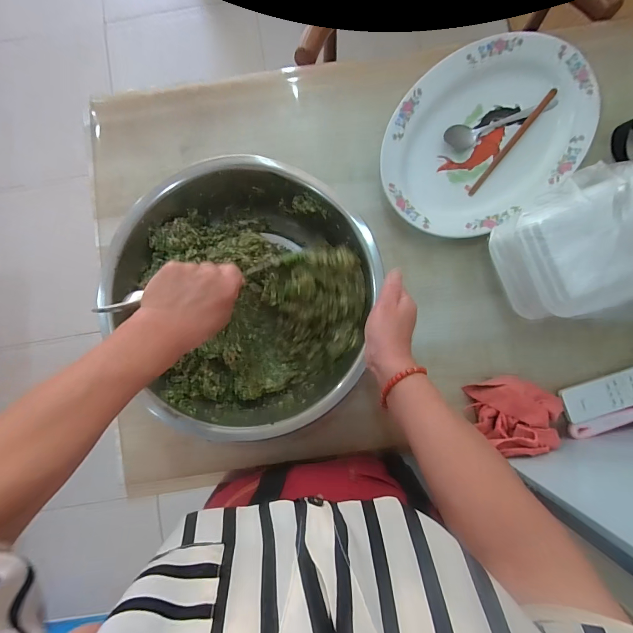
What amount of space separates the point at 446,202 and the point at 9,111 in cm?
187.6

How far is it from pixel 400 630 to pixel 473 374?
0.405 metres

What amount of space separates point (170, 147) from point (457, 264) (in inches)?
19.01

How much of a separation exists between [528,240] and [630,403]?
0.325m

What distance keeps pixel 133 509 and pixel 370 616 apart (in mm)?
459

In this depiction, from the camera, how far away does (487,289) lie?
516 mm

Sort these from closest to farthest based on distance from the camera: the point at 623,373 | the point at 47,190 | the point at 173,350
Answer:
the point at 173,350, the point at 623,373, the point at 47,190

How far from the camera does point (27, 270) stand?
1.443 m

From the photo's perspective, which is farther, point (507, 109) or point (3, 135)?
point (3, 135)

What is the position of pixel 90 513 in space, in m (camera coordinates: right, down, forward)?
(-0.316, 0.275, 0.500)

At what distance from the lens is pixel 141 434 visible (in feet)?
1.767

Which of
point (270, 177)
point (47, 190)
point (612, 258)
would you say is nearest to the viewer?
point (612, 258)

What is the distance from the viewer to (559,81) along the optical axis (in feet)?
1.772

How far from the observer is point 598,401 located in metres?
0.538

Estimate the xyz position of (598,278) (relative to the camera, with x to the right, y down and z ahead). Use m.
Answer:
(0.320, -0.043, 0.406)

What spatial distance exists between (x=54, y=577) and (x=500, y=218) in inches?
30.54

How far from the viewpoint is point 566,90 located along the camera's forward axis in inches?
21.19

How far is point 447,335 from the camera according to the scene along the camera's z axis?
552mm

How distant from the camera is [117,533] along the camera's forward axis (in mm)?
510

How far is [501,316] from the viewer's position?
20.18 inches

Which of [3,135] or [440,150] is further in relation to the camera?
[3,135]

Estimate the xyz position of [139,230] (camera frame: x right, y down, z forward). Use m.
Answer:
(-0.232, -0.112, 0.468)

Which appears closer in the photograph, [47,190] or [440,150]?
[440,150]
